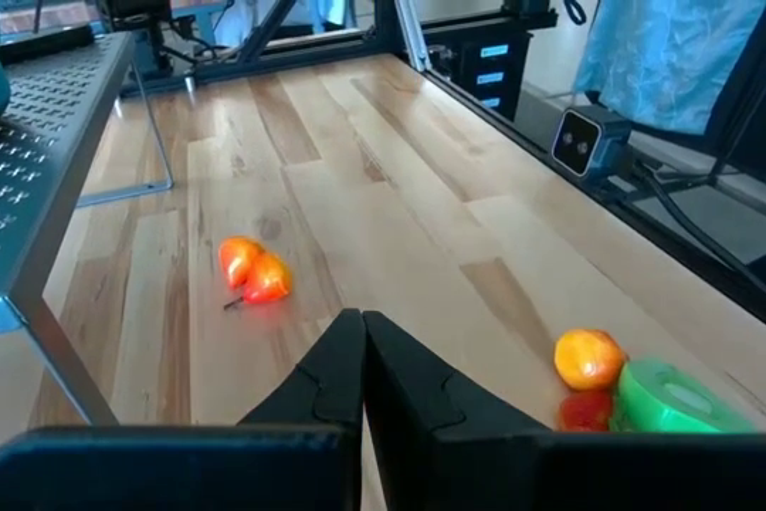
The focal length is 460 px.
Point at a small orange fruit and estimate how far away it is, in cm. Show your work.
Location: (590, 356)
Endpoints: (590, 330), (590, 389)
Apparent size = 389 - 330 = 59 px
True size ~ 2.9 cm
Distance = focal length * true size / apparent size = 460 * 2.9 / 59 = 22.6 cm
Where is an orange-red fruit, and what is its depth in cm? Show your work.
Location: (240, 250)
Endpoints: (225, 276), (247, 238)
Apparent size = sqrt((247 - 225)**2 + (276 - 238)**2) = 44 px
True size ~ 3.1 cm
Distance = focal length * true size / apparent size = 460 * 3.1 / 44 = 32.4 cm
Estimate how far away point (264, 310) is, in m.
0.31
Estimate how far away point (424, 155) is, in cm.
46.4
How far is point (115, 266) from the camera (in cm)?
36.1
